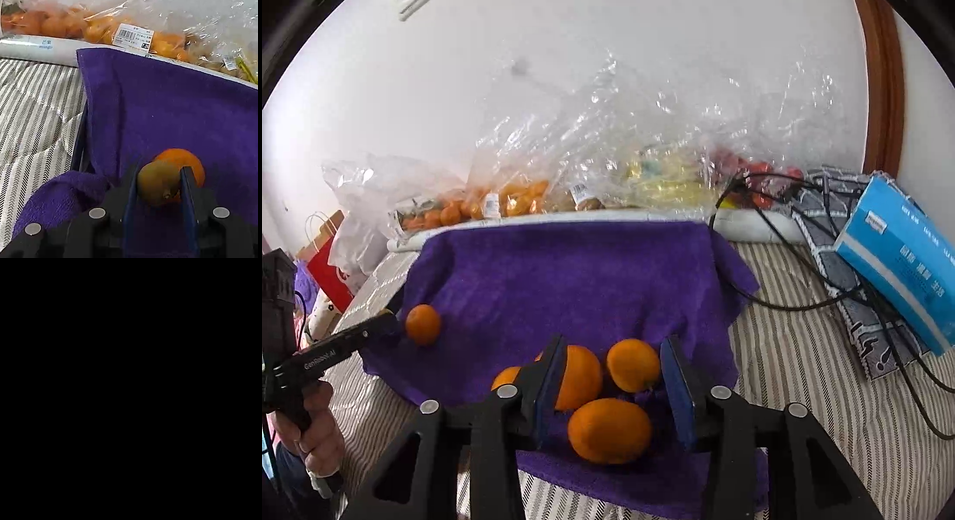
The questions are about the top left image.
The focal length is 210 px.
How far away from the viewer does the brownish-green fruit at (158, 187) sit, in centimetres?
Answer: 10.8
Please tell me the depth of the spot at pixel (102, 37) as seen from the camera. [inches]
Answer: 11.5
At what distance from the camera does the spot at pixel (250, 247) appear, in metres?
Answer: 0.053
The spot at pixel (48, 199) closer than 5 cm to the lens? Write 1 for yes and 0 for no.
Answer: 0
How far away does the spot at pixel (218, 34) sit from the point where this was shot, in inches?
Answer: 11.9
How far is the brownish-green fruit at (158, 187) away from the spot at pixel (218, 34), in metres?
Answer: 0.299
